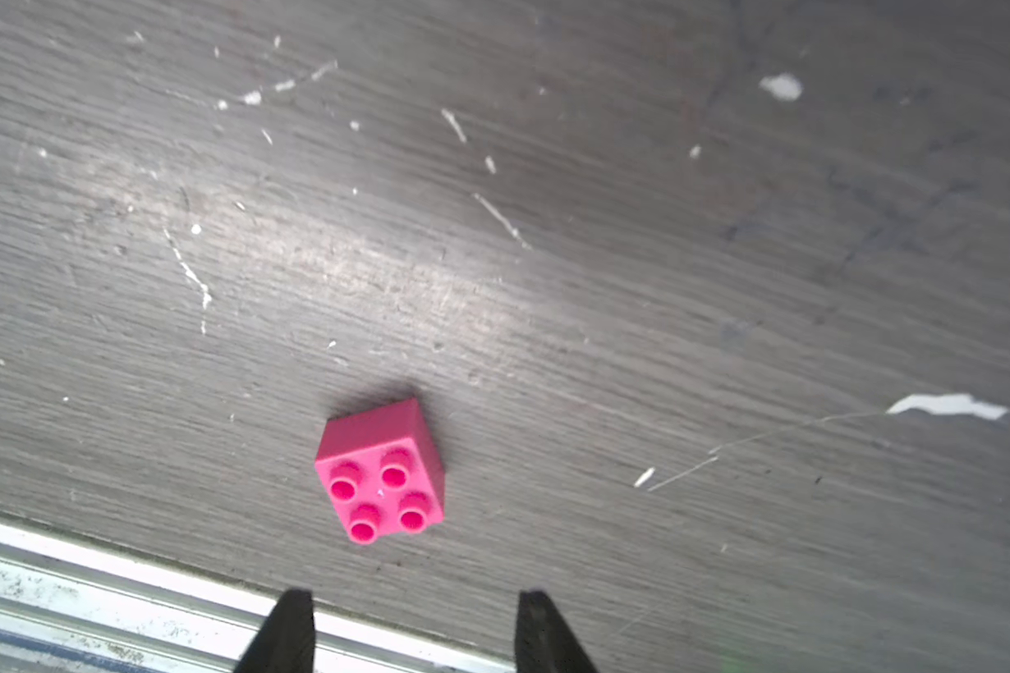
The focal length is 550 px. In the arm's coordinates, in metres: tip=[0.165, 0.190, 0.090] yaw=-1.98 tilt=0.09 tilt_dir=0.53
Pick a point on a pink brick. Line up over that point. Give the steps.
Pink brick: pixel (381, 480)
Going straight down, the gripper lands at: (458, 365)
Offset right in the image ≈ -0.021 m
Offset up in the image ≈ -0.023 m
Image right, in the arm's axes = (cos(yaw), sin(yaw)) = (cos(-1.98), sin(-1.98)) = (-0.398, -0.917)
Image up, in the arm's axes = (-sin(yaw), cos(yaw)) = (0.917, -0.398)
Move = offset right · image right + offset up · image up = -0.021 · (-0.398, -0.917) + (-0.023) · (0.917, -0.398) = (-0.013, 0.028) m
Goal = tip + move = (0.165, 0.190) + (-0.013, 0.028) = (0.152, 0.218) m
Distance to move = √((-0.013)² + 0.028²) = 0.031 m
Lined up to begin with (within 0.02 m)? 0.031 ≥ 0.02, so no
